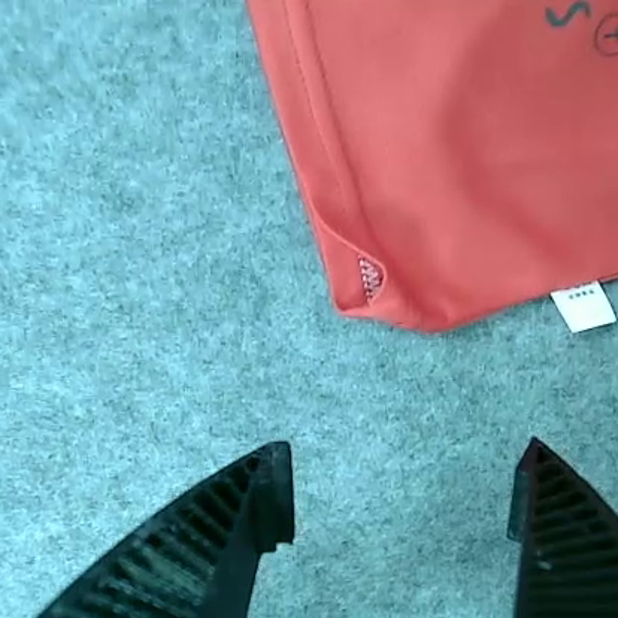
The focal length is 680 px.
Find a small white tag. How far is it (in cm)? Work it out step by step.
Pixel: (582, 308)
Edges: (560, 313), (609, 301)
Apparent size = sqrt((609 - 560)^2 + (313 - 301)^2) = 50 px
Physical size: about 1.6 cm
Depth = focal length * physical size / apparent size = 680 * 1.6 / 50 = 21.8 cm
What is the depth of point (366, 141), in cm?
20.3
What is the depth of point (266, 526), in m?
0.120
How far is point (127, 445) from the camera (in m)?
0.233
